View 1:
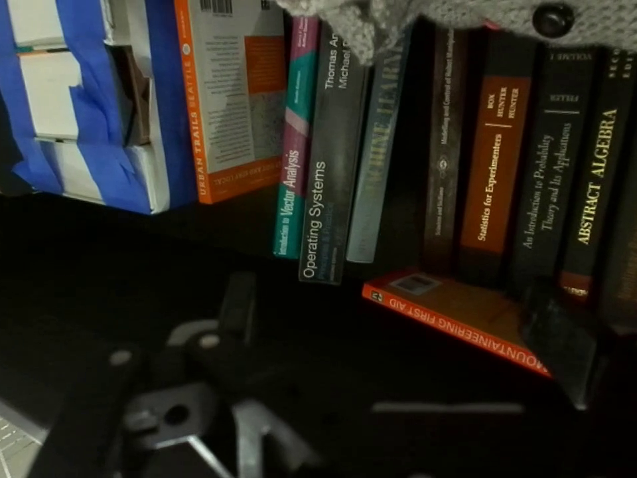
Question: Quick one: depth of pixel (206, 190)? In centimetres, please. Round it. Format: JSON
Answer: {"answer_cm": 38}

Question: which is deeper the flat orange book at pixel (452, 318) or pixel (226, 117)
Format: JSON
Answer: {"answer": "pixel (226, 117)"}

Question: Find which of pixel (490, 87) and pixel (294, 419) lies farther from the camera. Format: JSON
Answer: {"answer": "pixel (490, 87)"}

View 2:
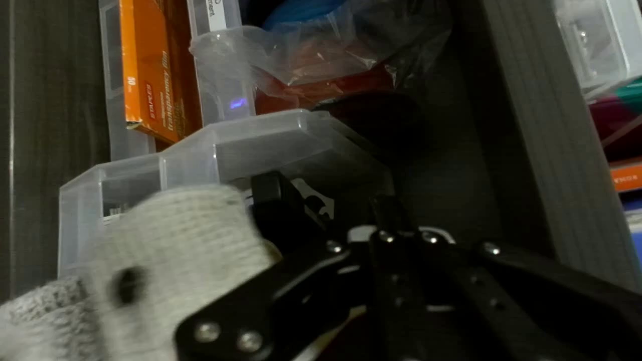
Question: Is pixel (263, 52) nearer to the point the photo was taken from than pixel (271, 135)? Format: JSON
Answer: {"answer": false}

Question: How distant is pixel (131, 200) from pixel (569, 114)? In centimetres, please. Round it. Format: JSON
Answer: {"answer_cm": 32}

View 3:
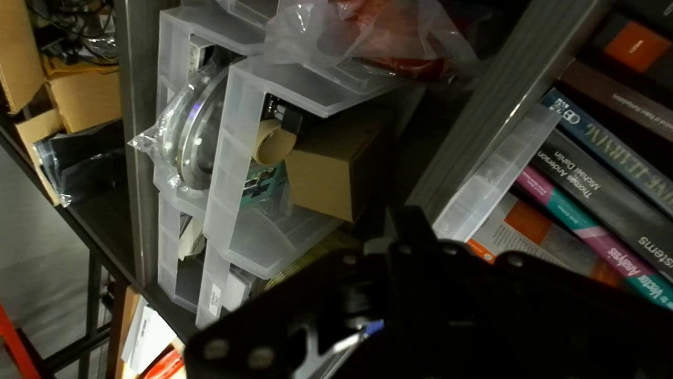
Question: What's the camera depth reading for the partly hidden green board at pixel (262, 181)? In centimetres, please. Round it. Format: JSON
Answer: {"answer_cm": 53}

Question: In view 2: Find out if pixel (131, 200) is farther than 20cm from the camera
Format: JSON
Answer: {"answer": true}

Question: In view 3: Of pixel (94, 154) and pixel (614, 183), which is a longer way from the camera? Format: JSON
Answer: {"answer": "pixel (94, 154)"}

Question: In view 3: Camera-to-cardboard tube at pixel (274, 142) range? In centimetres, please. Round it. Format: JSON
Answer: {"answer_cm": 48}

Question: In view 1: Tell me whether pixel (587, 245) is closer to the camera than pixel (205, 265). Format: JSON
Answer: {"answer": true}

